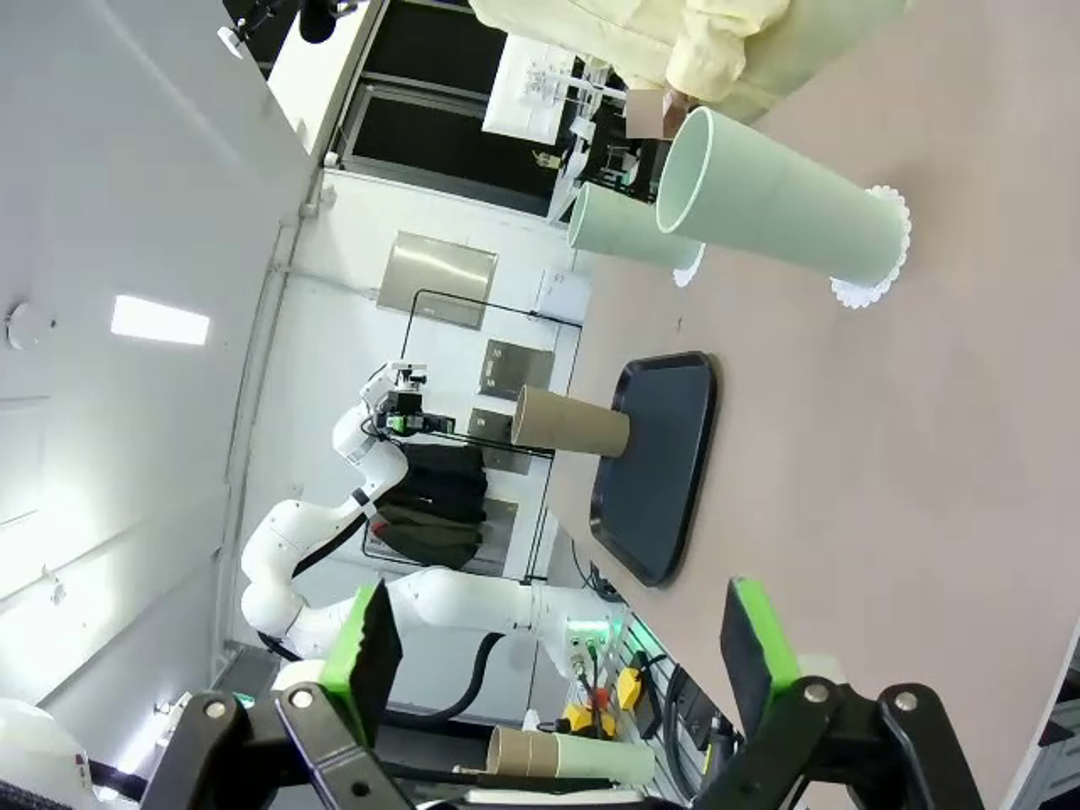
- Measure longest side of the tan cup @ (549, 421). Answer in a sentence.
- I'd say 165 millimeters.
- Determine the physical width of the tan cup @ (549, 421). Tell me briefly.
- Approximately 70 millimeters.
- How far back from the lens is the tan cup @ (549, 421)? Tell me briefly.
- Close to 830 millimeters.
